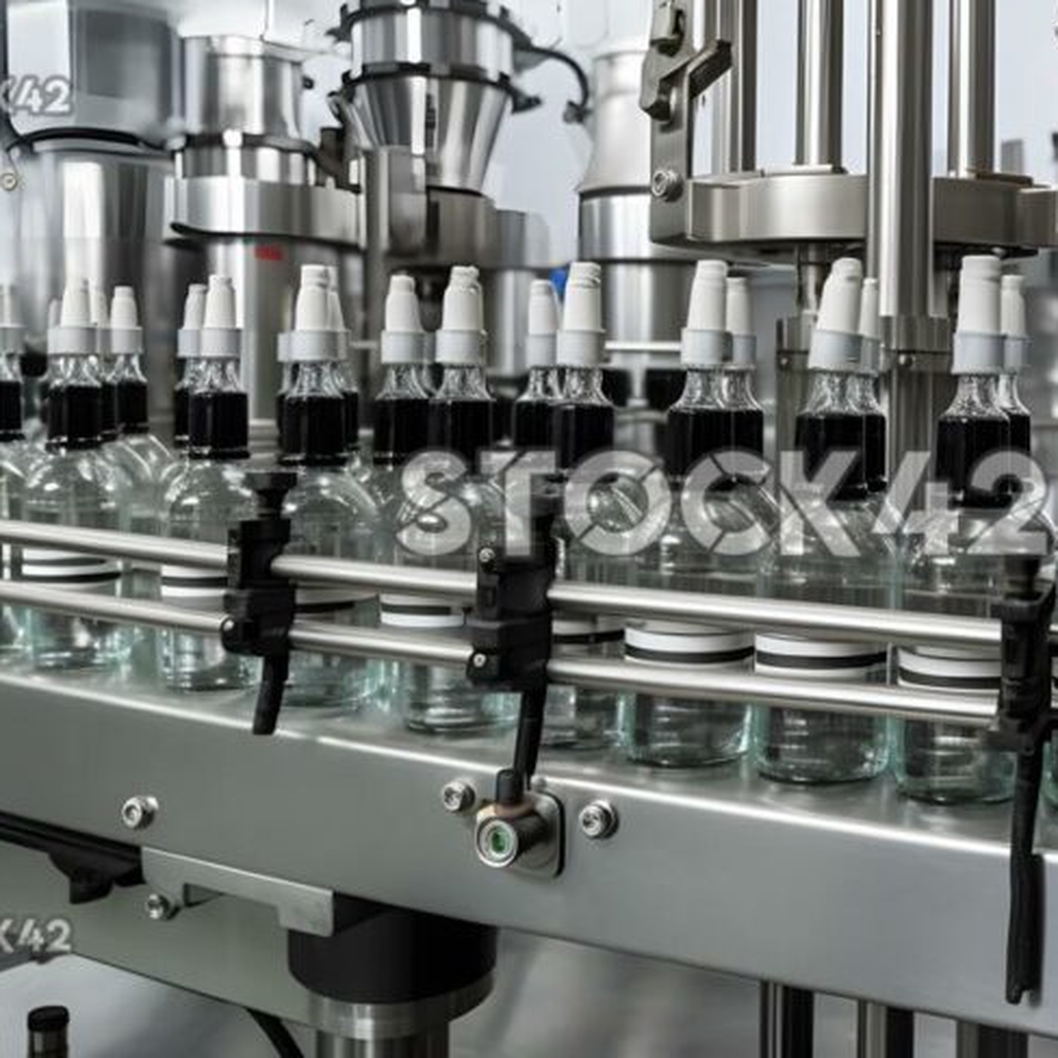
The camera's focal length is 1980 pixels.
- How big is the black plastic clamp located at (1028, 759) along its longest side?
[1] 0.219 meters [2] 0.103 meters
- 2
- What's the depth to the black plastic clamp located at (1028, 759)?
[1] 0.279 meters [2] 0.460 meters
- 2
